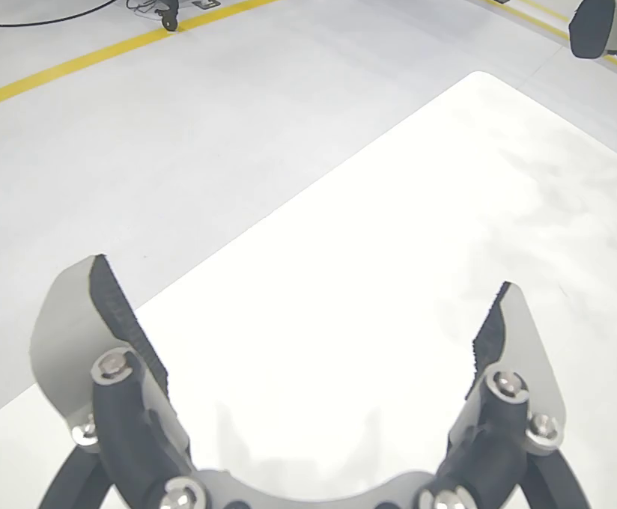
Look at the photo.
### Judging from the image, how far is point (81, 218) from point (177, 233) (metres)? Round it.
~0.30 metres

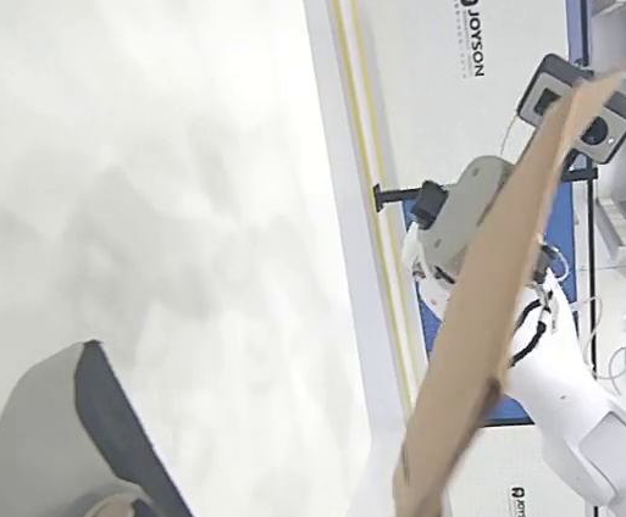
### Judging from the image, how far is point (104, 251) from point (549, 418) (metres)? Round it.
~0.35 metres

